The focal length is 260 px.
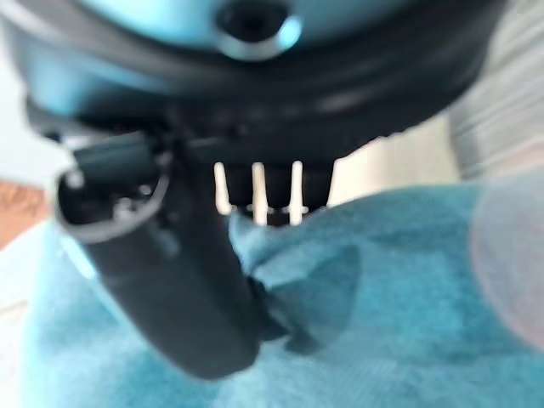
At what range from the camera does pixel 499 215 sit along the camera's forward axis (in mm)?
96

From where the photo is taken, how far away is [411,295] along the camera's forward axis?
0.332ft

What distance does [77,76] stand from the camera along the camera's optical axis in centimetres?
4.7

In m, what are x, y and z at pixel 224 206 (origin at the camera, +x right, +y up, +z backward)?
(-0.023, 0.003, -0.130)

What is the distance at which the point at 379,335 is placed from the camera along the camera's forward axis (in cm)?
10.3

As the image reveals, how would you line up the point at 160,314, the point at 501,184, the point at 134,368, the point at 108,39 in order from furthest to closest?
the point at 134,368 > the point at 501,184 > the point at 160,314 > the point at 108,39

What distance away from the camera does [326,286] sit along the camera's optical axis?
0.107 metres

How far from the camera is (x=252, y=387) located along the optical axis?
0.111m

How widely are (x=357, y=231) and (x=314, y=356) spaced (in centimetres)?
5.6

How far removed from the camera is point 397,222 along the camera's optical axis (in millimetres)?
104

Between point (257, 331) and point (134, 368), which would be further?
point (134, 368)

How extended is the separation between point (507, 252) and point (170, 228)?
0.388 ft

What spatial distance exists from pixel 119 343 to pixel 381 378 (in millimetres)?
125

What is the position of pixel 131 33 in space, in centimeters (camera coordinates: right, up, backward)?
(-2.2, 2.9, -4.2)

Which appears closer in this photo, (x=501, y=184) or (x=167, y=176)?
(x=167, y=176)

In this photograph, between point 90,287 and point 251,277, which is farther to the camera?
point 90,287

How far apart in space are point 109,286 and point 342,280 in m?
0.082

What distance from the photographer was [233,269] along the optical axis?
8.2 cm

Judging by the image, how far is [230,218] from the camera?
0.129m

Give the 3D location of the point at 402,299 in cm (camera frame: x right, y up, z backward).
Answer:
(5.2, -3.5, -10.2)

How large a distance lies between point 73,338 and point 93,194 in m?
0.120

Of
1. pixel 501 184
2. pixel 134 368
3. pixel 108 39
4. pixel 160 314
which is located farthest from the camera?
pixel 134 368

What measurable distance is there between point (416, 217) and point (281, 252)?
5.6cm
